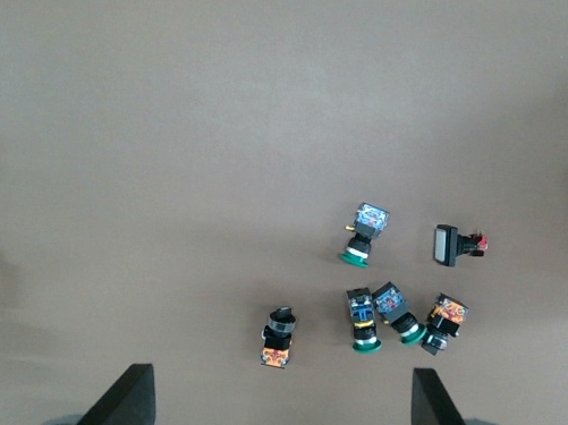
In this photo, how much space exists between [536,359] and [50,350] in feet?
2.20

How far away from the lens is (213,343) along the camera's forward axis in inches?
23.83

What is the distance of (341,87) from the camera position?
0.55 metres

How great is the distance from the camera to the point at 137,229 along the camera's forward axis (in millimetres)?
593

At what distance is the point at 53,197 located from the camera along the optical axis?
59.6 cm

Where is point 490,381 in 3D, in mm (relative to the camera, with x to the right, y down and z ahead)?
(287, 235, 585)

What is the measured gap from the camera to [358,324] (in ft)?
1.81

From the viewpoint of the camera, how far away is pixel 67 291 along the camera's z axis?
24.04 inches

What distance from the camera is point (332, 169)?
56.6 cm

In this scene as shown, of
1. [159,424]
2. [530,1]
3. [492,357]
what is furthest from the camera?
[159,424]

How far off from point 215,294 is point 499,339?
39.2 centimetres

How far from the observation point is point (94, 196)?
0.59 meters

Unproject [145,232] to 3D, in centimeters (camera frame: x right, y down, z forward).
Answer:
(-18.1, 2.7, 59.3)

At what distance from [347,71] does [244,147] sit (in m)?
0.16

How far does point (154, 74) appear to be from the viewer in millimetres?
568

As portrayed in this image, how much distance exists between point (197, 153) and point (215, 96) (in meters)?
0.08

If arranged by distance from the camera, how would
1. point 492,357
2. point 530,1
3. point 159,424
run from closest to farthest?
point 530,1 < point 492,357 < point 159,424

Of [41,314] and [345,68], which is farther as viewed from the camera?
[41,314]

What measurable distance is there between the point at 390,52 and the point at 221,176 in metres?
0.27

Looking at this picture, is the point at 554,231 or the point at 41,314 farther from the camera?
the point at 41,314

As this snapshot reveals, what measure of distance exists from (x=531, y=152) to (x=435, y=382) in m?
0.52

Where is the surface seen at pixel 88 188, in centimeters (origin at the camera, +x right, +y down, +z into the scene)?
(-25.3, -3.1, 59.1)
